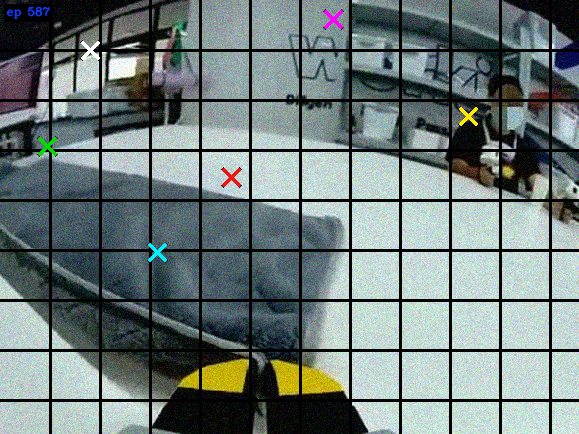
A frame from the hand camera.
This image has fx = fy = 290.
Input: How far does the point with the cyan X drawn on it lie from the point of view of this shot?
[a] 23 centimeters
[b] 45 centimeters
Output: a
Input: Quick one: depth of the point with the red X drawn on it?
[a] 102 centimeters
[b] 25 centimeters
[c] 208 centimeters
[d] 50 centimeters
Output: d
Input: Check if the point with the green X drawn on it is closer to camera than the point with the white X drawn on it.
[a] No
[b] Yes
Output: b
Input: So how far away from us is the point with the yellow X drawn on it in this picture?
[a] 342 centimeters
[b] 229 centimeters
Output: b
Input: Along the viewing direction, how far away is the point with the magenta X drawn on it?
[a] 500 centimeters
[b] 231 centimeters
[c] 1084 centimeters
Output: b
